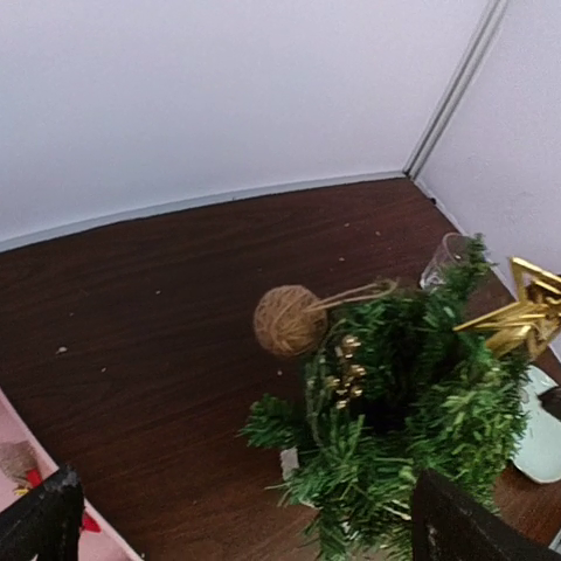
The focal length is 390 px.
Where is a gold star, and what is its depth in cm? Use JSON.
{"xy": [554, 304], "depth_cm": 13.3}
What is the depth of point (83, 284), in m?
0.467
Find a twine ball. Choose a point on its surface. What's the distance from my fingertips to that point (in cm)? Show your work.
Where the fingertips would meet: pixel (247, 496), depth ≈ 9.3 cm
Twine ball: pixel (289, 320), depth ≈ 27.6 cm
Ahead = object depth - fingertip depth = 27.6 - 9.3 = 18.3 cm
Right of the fingertips ≈ 3.1 cm
Down from the fingertips ≈ -3.3 cm
Distance = √(ahead² + right² + down²) = √(18.3² + 3.1² + (-3.3)²) = 18.9 cm
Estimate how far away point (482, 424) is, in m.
0.156
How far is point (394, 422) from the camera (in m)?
0.221
